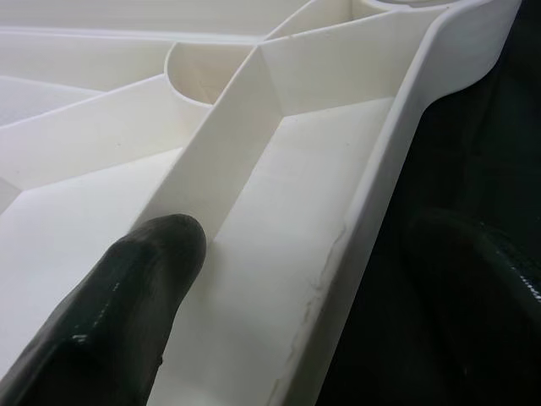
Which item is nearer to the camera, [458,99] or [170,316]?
[170,316]

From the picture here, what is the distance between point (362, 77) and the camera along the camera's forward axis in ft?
0.404

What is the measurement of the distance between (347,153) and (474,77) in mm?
49

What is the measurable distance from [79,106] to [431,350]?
0.160 m

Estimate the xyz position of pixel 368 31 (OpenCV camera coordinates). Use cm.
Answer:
(2.9, -5.3, 10.9)

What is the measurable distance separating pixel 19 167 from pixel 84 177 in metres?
0.036

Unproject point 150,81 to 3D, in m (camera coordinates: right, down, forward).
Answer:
(-0.049, -0.045, 0.133)

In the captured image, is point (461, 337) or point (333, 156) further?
point (333, 156)

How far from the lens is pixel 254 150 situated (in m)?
0.132

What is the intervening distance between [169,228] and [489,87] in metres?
0.118

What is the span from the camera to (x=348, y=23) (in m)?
0.109

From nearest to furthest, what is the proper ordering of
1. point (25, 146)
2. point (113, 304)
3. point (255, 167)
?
point (113, 304), point (255, 167), point (25, 146)

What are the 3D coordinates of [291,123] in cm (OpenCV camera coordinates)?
(0.6, -3.0, 13.8)

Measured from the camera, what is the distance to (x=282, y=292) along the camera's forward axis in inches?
3.95

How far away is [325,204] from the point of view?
114mm

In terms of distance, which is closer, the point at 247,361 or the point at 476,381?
the point at 476,381

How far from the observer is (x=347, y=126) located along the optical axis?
128mm

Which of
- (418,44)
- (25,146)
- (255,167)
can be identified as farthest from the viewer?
(25,146)

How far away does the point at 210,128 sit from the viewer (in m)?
0.113

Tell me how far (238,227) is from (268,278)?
22 mm

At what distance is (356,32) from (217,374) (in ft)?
0.361

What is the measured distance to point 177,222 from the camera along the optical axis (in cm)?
8.9

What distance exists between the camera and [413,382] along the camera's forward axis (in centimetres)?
7.8
